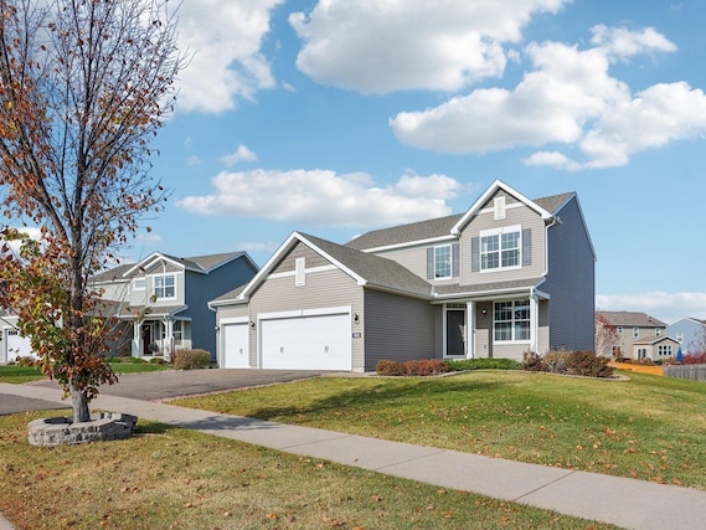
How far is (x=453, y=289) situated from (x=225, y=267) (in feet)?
66.7

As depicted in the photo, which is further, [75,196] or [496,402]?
[496,402]

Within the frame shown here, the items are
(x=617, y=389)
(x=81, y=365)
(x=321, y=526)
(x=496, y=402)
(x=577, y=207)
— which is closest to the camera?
(x=321, y=526)

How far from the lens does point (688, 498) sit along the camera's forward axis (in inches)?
252

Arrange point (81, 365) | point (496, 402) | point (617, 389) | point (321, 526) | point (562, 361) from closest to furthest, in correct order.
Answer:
point (321, 526) < point (81, 365) < point (496, 402) < point (617, 389) < point (562, 361)

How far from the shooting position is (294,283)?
25.6 meters

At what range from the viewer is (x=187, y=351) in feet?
92.5

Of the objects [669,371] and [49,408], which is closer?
[49,408]

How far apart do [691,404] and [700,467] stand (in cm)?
746

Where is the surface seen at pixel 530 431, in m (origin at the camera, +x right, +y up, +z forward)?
(3.04, -2.84, 10.14)

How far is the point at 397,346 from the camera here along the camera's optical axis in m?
24.6

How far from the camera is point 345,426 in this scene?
1125 centimetres

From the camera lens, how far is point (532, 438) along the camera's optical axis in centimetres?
955

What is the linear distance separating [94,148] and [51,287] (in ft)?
9.23

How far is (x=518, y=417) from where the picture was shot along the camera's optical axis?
37.6 feet

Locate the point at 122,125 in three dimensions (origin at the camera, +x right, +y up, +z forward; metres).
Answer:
(-4.30, 2.59, 11.21)

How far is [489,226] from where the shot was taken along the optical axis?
25.9 meters

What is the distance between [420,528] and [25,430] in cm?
918

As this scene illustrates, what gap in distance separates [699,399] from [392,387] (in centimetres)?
831

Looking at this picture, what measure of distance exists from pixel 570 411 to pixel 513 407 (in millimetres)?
1150

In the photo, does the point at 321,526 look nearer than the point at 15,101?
Yes

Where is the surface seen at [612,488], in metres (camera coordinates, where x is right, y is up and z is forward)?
(2.97, -2.55, 6.76)

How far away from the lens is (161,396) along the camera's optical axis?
53.8 ft
